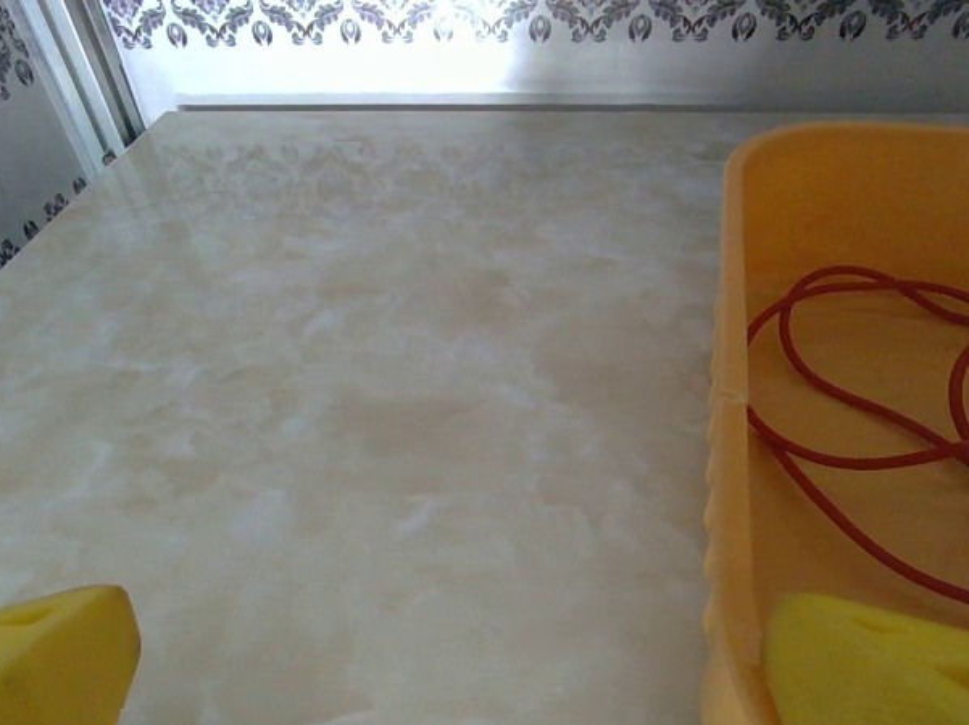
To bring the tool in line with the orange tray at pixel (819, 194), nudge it right.
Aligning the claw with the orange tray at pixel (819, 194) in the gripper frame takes 139 mm to the right and 36 mm up.
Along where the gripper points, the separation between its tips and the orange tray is 174 mm.
